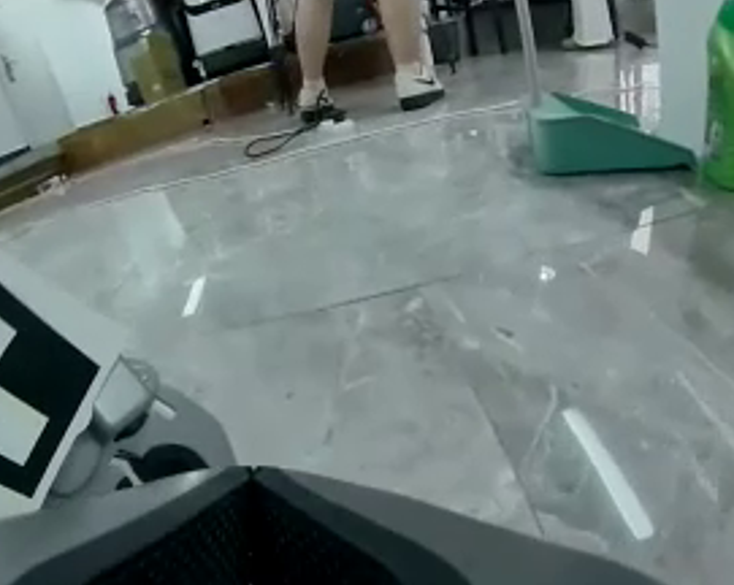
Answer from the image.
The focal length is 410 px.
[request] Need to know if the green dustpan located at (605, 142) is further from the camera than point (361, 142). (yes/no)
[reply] No
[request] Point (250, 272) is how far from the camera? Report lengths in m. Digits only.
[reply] 0.499
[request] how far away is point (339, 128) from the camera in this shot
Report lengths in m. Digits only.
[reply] 1.190
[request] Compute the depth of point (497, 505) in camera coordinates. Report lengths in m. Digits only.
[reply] 0.216
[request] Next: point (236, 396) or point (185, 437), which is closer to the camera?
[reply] point (185, 437)
